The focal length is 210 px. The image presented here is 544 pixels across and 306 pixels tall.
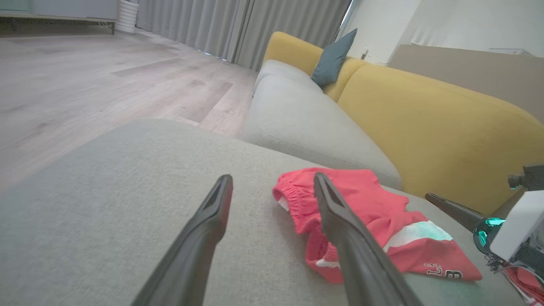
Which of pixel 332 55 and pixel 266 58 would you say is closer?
pixel 332 55

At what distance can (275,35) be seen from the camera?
8.514 feet

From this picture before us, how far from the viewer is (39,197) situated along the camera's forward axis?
198mm

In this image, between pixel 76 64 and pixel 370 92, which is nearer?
pixel 370 92

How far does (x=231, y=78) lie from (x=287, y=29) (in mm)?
1542

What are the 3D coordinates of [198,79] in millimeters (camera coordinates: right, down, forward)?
(-703, -794, 1974)

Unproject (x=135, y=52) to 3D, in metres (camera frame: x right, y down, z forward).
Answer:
(-1.345, -1.084, 1.997)

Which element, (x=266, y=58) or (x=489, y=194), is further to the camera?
(x=266, y=58)

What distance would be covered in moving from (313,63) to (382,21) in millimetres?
830

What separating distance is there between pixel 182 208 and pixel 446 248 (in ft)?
1.25

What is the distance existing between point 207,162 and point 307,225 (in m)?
0.18

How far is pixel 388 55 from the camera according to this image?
5.538 feet

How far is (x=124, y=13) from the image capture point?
243.0cm

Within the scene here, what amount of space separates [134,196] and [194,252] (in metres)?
0.21

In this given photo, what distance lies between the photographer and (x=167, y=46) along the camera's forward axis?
2.71 m

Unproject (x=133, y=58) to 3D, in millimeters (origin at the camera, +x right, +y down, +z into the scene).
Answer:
(-1242, -931, 1822)

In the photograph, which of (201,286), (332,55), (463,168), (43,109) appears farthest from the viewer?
(332,55)

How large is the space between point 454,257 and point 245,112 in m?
1.52

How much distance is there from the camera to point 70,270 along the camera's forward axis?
0.505 feet

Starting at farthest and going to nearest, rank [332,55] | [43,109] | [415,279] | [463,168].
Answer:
[332,55] → [43,109] → [463,168] → [415,279]

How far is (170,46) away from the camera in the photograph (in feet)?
9.10

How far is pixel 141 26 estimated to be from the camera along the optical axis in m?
3.17

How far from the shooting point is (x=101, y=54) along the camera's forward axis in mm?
1644
